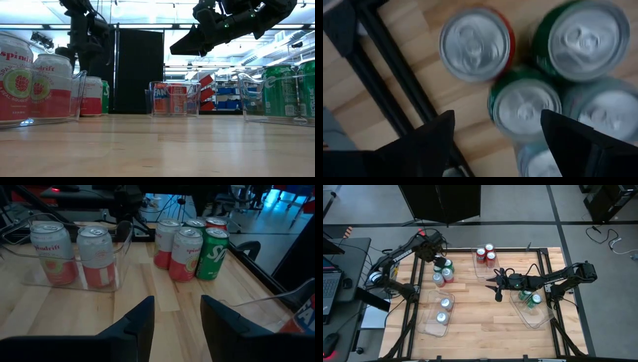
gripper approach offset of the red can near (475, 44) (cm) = 2.7
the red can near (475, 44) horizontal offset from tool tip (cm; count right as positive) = -1.5
